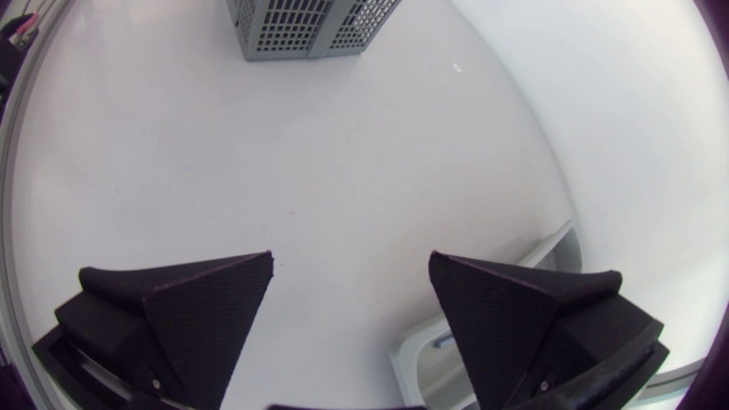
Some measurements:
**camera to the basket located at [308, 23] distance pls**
19.4 centimeters

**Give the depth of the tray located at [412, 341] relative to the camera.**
15.3 centimeters

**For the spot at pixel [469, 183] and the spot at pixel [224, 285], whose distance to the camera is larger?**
the spot at pixel [469, 183]

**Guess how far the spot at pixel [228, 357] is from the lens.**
5.9 centimeters

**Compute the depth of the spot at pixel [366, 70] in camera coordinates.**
27.4 centimeters

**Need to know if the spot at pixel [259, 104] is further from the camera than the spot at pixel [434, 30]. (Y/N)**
N

